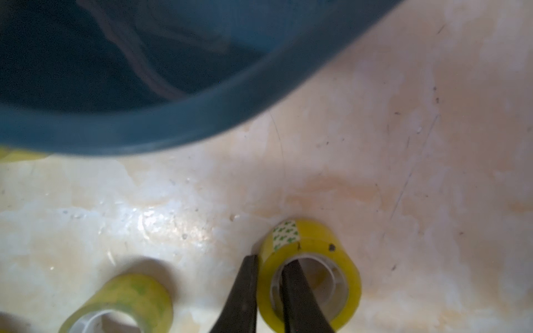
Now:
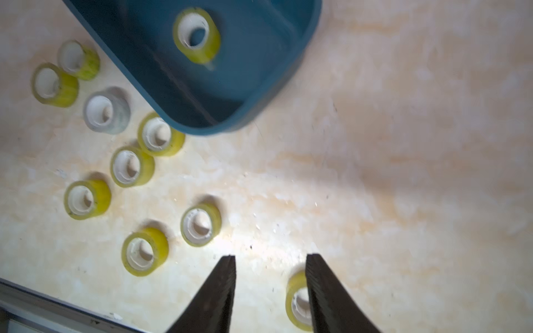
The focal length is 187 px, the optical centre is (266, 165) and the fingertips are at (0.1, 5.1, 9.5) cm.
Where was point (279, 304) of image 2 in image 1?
out of view
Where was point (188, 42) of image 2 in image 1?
out of view
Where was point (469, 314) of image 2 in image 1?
out of view
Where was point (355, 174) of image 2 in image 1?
[448, 230]
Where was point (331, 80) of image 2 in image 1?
[439, 33]
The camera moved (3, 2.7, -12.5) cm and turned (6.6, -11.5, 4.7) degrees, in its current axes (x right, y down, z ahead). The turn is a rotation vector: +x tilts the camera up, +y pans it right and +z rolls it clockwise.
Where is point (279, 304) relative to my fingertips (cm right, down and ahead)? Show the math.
Same point in image 1: out of view, so can't triangulate
Depth by eye: about 21.3 cm
Right of the camera: about 1.5 cm
Down from the camera: about 14.8 cm
From the fingertips = (right, down, depth) - fingertips = (1.5, 14.8, 21.3) - (0.1, 5.1, 9.5) = (1.4, 9.7, 11.8) cm
If I closed now, would that point be between the fingertips? no
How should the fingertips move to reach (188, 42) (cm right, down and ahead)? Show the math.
Same point in image 1: out of view, so can't triangulate
Depth by eye: about 22.2 cm
Right of the camera: about -9.2 cm
Down from the camera: about -13.6 cm
From the fingertips = (right, down, depth) - fingertips = (-9.2, -13.6, 22.2) - (0.1, 5.1, 9.5) = (-9.3, -18.7, 12.7) cm
If I closed now, would that point be between the fingertips? no
